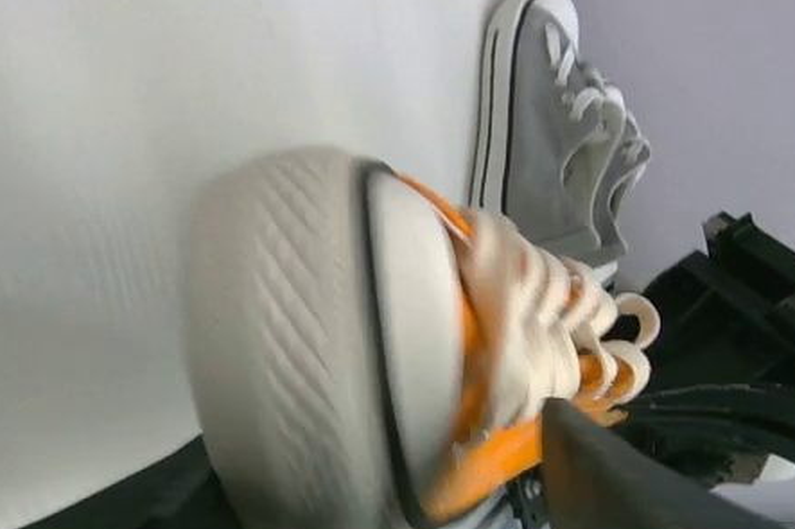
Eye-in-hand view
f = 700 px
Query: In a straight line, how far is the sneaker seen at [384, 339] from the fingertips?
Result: 4.8 centimeters.
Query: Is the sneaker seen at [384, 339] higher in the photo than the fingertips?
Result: Yes.
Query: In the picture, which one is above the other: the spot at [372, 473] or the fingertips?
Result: The fingertips.
